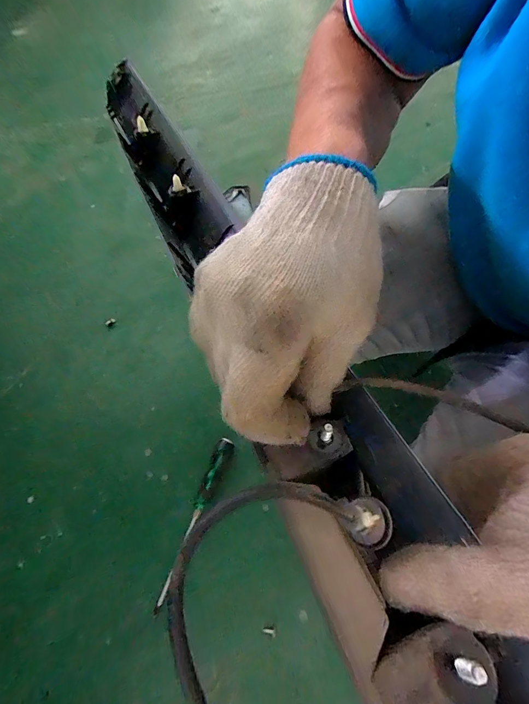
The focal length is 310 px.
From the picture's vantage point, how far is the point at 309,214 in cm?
13.5

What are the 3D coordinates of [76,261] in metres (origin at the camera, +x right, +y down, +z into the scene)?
(-0.446, -0.215, 0.734)

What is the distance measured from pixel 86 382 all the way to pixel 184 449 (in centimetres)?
23.6

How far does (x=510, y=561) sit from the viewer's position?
0.407ft

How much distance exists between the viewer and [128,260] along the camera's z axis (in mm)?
734

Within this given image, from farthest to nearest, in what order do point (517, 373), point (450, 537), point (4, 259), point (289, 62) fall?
point (289, 62) → point (4, 259) → point (517, 373) → point (450, 537)

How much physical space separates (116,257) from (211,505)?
590 mm

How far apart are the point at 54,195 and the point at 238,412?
39.31 inches

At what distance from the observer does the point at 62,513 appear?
1.708ft

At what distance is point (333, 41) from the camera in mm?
218

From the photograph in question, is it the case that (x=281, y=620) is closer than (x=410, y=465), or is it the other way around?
(x=410, y=465)

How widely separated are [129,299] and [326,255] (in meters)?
0.652

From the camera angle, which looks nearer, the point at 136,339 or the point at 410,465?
the point at 410,465

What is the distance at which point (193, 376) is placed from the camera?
0.635 metres

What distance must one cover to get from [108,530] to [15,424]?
0.934ft

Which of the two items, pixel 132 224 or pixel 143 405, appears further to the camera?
pixel 132 224

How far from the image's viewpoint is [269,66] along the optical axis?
1.106m

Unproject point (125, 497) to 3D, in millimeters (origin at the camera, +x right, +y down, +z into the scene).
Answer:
(-237, 248, 532)

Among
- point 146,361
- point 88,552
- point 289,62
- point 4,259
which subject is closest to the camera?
point 88,552

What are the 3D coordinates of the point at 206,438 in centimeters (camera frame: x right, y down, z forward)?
(-10.8, 16.0, 57.9)

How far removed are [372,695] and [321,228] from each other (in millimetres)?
178

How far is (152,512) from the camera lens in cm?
52.2

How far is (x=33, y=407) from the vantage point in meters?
0.606
